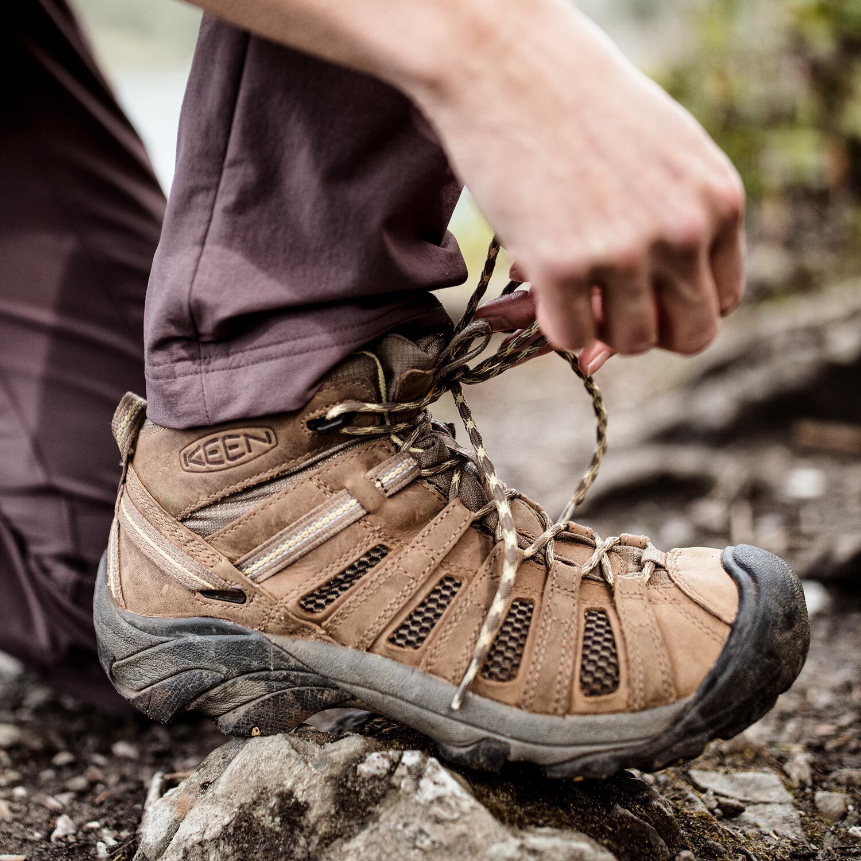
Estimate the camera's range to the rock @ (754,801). 20.6 inches
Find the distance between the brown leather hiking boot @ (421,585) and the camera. 18.0 inches
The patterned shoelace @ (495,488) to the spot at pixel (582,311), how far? 4.5 inches
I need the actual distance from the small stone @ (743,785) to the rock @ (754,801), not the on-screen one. 0.5 inches
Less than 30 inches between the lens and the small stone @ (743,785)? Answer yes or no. yes
